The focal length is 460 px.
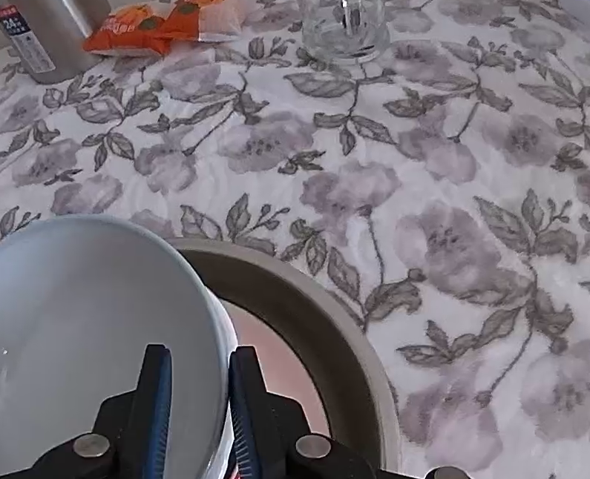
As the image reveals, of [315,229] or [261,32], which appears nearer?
[315,229]

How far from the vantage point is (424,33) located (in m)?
0.402

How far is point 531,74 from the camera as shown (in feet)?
1.183

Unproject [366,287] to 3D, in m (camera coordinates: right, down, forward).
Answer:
(0.046, 0.029, 0.283)

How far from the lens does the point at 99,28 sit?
435 millimetres

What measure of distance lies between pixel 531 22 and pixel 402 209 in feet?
0.960

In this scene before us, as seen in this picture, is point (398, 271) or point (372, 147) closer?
point (398, 271)

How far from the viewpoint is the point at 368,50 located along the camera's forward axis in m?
0.387

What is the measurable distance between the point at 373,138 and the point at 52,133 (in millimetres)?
308

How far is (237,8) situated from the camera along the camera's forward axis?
1.377 ft

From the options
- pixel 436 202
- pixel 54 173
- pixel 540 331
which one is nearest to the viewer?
pixel 540 331

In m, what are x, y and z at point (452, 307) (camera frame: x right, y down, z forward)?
(0.098, 0.041, 0.268)

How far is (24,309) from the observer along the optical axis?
147 millimetres

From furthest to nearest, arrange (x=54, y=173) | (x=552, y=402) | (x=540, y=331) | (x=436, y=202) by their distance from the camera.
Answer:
(x=54, y=173) → (x=436, y=202) → (x=540, y=331) → (x=552, y=402)

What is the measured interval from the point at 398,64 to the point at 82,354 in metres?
0.352

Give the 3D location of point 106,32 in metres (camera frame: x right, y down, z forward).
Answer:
(-0.191, -0.223, 0.420)

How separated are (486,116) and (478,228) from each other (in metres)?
0.099

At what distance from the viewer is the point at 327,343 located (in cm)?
20.9

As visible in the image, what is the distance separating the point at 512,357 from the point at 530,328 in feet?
0.073

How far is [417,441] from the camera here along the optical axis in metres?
0.231

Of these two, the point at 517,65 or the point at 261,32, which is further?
the point at 261,32

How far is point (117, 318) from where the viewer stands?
0.146m

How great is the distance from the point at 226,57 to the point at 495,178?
0.269 m
